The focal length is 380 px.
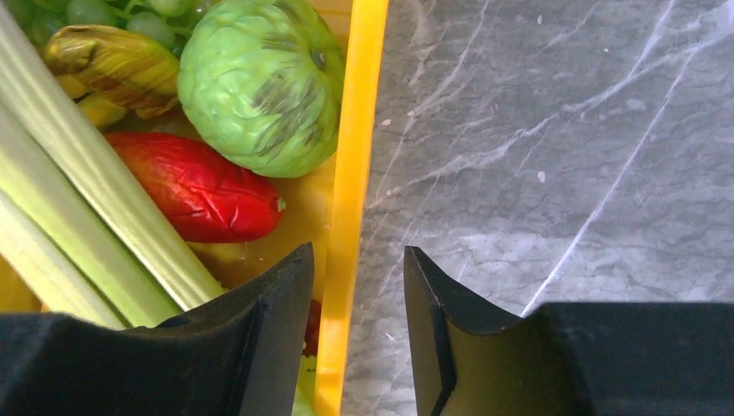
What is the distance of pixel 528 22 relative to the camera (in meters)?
0.18

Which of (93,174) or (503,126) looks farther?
(503,126)

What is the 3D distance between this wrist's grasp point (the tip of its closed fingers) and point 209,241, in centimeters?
7.1

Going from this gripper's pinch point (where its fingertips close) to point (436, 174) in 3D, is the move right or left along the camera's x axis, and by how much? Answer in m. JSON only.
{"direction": "right", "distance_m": 0.039}

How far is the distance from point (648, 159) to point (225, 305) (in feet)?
0.67

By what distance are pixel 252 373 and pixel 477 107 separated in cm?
16.2

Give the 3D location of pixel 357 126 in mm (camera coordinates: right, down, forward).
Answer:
(-6, -29, 136)

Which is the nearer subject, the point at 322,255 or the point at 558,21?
the point at 558,21

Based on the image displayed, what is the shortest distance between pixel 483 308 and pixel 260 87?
0.10m

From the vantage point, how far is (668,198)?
7.39 inches

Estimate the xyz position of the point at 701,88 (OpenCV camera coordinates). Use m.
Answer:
(0.155, -0.056, 0.176)

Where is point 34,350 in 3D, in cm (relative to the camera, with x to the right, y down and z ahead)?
(-2.9, 1.2, 3.2)

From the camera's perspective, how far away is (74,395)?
34 millimetres

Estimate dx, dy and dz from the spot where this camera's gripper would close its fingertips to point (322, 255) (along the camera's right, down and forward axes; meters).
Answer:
(-0.023, 0.009, 0.064)

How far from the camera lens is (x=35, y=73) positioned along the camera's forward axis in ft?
0.45

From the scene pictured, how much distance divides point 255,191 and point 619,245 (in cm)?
18.6

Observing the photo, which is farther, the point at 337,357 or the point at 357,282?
the point at 357,282

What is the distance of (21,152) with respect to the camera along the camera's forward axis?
0.13 m

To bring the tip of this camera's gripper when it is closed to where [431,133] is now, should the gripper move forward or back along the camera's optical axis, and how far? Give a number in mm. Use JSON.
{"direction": "forward", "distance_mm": 45}

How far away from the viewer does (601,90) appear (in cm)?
18.1

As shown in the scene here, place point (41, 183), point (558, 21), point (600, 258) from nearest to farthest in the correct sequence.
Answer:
point (41, 183) < point (558, 21) < point (600, 258)

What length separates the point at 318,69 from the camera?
13.6 cm

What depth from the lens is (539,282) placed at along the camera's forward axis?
0.20m

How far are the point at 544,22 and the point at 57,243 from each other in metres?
0.22

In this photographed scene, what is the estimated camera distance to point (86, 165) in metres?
0.14

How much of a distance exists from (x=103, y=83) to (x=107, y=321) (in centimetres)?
9.7

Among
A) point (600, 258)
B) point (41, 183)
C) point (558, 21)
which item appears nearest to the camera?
point (41, 183)
